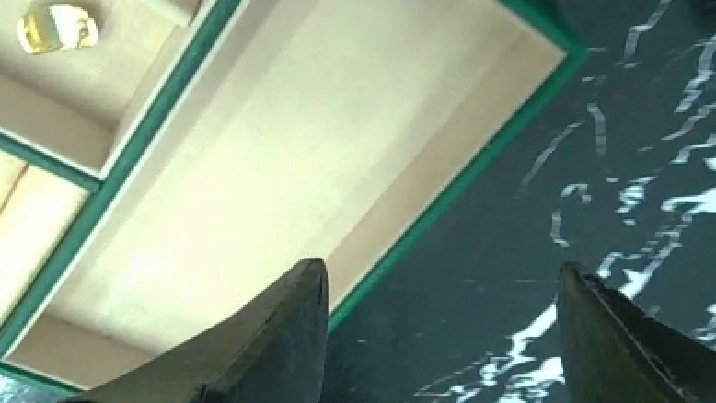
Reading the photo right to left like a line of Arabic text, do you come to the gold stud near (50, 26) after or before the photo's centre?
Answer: After
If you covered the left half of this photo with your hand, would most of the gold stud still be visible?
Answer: No
